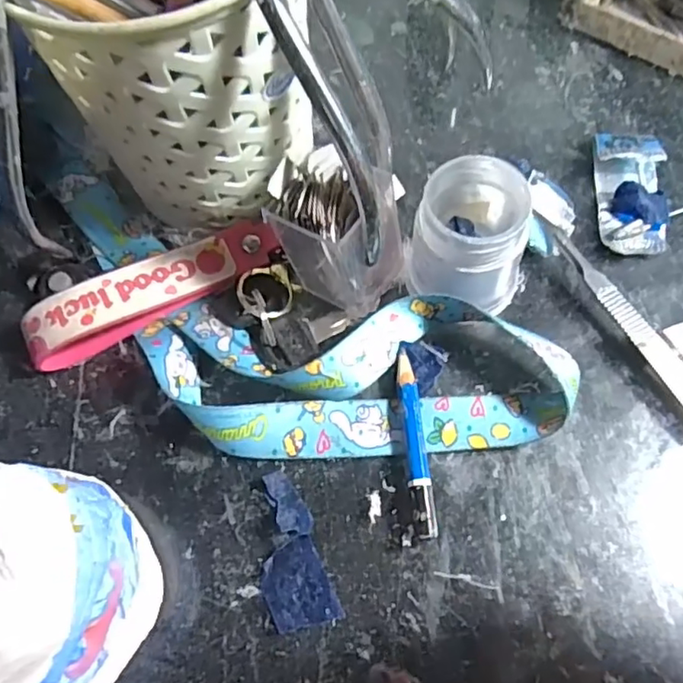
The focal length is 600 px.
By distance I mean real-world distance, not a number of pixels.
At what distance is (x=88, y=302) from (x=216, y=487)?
8.5cm

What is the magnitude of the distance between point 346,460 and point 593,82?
0.708ft

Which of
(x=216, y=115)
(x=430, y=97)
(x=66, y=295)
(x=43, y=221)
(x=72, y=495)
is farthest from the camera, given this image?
(x=430, y=97)

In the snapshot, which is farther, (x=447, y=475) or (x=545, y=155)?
(x=545, y=155)

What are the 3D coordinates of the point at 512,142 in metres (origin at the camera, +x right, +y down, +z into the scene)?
(0.078, -0.091, 0.276)

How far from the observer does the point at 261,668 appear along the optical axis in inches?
7.62

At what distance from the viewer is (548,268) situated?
0.25 meters

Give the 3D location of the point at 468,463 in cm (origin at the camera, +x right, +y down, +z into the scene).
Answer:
(4.5, 4.4, 21.6)

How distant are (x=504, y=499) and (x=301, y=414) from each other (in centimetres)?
7.8

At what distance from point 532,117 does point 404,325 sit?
12.9cm

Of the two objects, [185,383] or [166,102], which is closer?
[166,102]

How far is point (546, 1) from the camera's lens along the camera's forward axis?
0.31 metres

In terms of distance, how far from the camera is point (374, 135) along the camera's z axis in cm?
20.7

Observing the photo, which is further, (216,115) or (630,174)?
(630,174)

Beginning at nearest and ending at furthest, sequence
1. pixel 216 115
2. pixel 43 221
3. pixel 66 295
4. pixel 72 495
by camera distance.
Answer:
pixel 72 495 < pixel 216 115 < pixel 66 295 < pixel 43 221

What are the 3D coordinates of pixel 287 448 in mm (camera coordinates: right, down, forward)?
(-19, 39, 218)

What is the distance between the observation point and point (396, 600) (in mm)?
198

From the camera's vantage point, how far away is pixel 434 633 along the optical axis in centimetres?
19.4

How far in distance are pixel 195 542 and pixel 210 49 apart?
15.9 cm

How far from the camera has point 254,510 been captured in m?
0.21

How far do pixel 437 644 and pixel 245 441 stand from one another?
0.09m

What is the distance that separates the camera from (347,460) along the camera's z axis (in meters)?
0.22

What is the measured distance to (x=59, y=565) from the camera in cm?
15.3
